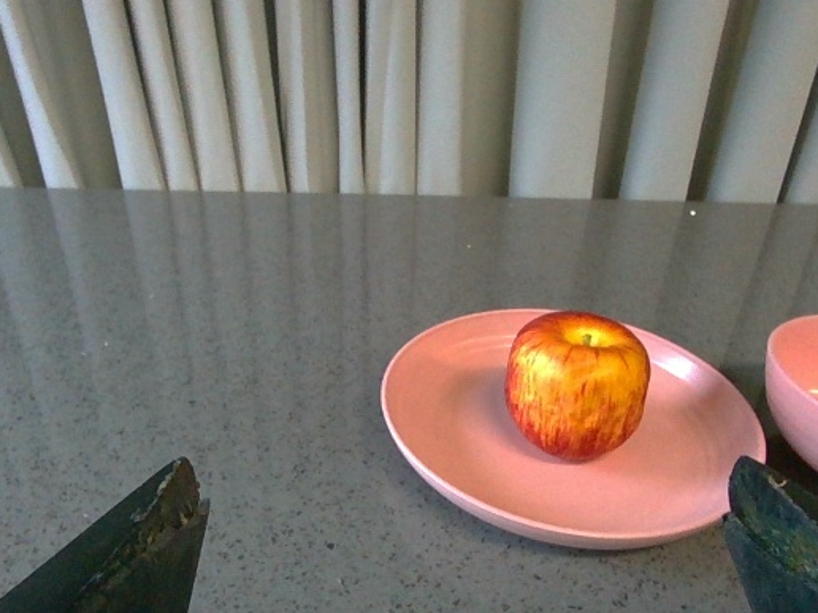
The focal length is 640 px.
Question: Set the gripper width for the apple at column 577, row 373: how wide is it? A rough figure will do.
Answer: 7 centimeters

